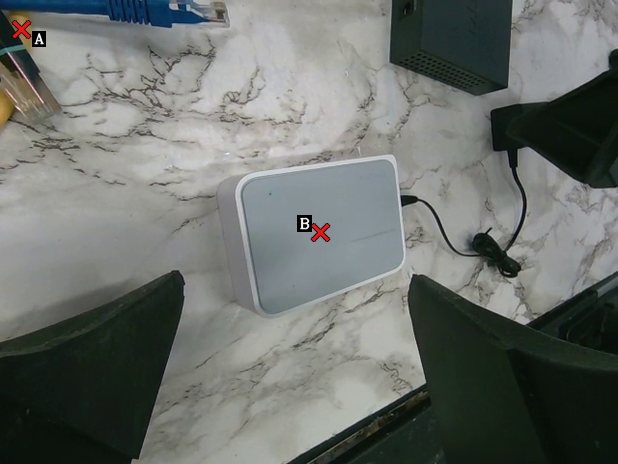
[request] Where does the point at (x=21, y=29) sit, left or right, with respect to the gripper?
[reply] Left.
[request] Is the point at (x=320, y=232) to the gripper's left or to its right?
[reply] Right.
